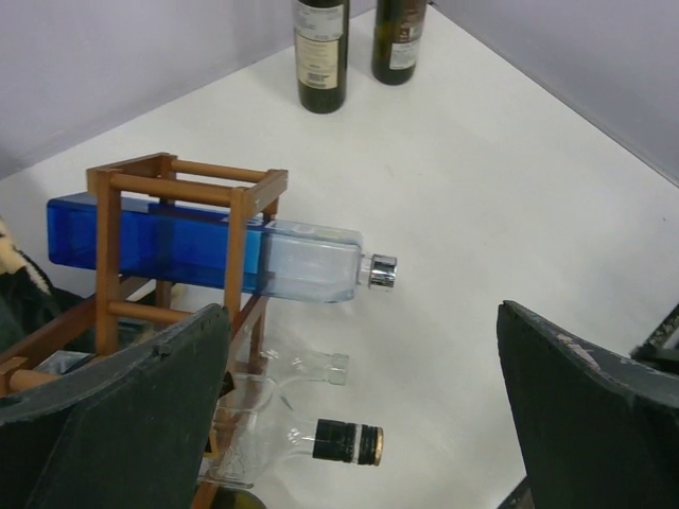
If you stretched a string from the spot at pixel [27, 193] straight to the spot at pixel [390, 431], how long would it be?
56.0 centimetres
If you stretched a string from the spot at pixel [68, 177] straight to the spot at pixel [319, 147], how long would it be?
34.7 centimetres
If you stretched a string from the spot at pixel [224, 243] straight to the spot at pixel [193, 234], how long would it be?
2.8 centimetres
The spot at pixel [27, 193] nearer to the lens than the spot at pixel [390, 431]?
No
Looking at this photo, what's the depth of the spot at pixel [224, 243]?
40.9 centimetres
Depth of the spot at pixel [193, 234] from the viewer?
40.9 centimetres
